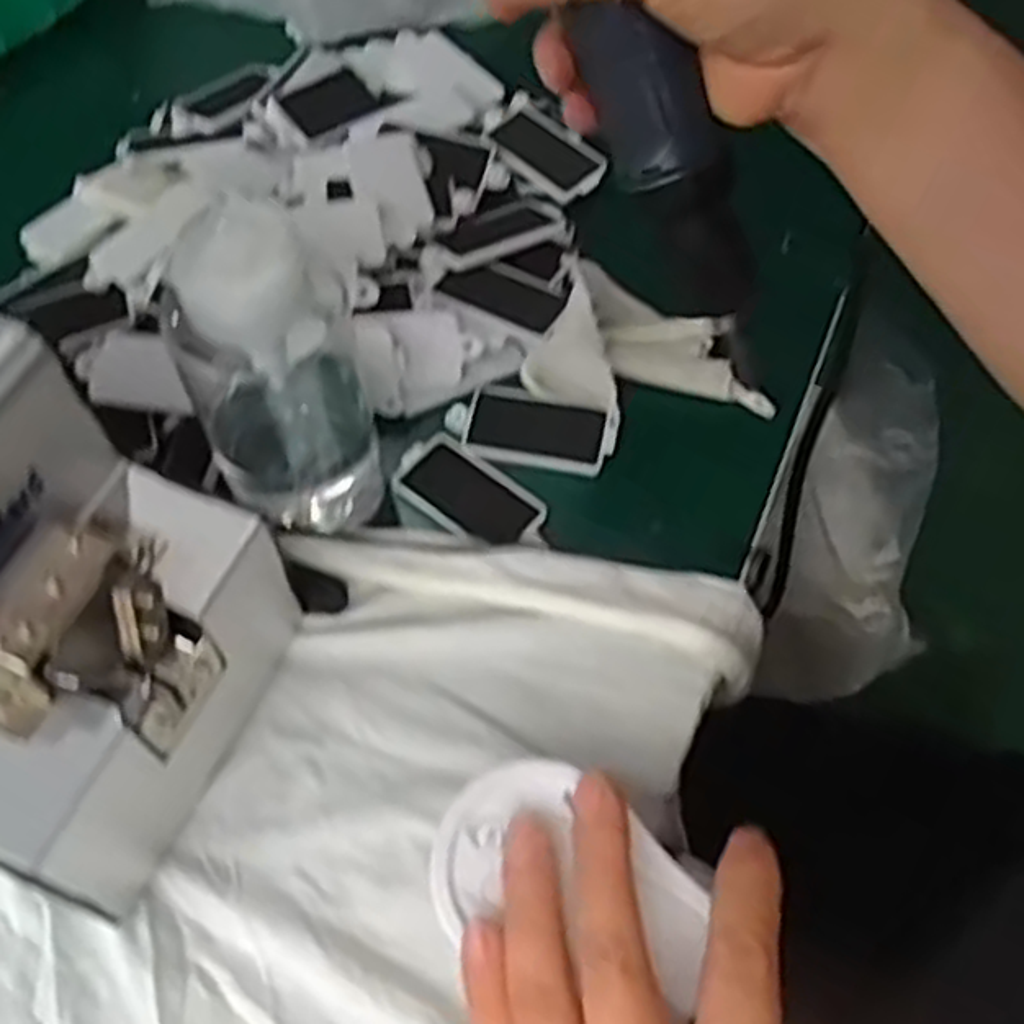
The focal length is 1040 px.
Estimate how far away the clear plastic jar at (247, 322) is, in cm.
37.2
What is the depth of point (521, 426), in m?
0.444
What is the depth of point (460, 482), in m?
0.430
